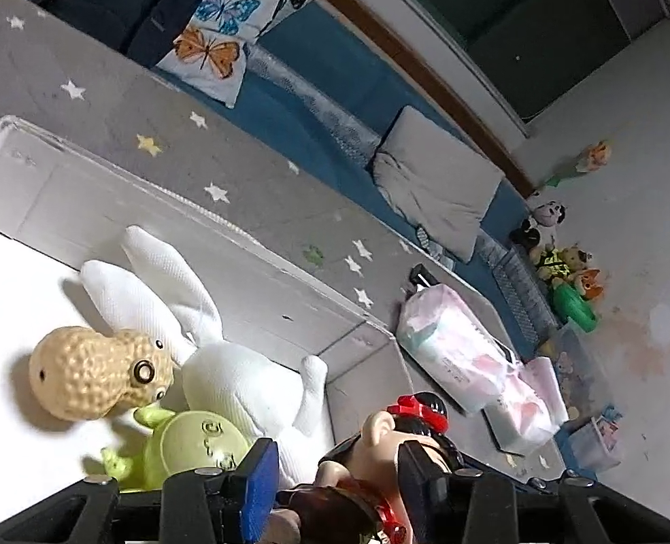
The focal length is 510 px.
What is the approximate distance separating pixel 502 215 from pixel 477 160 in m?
0.42

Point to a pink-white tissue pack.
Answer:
(452, 347)

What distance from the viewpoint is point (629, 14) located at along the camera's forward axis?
251.8cm

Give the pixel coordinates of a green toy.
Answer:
[187, 443]

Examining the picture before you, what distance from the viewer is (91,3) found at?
98.2cm

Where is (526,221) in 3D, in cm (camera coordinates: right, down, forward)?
(95.6, -27.3, 246.9)

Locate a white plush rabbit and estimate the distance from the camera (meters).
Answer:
[228,347], 0.251 meters

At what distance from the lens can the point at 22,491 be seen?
0.540 ft

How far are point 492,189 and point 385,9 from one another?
967 mm

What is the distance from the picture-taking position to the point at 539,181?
270.5 cm

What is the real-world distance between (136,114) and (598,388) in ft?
6.29

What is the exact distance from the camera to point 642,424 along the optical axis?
70.93 inches

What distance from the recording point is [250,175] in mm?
499

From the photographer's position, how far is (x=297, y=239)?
0.48 metres

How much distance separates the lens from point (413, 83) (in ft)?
7.30

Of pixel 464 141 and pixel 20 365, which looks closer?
pixel 20 365

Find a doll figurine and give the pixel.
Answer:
(371, 496)

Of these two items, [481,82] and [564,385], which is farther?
[481,82]

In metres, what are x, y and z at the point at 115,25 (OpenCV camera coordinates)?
(-0.503, -0.590, 1.026)

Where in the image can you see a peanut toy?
(98, 371)

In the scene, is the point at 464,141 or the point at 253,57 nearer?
the point at 253,57

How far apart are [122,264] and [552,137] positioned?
2.97m
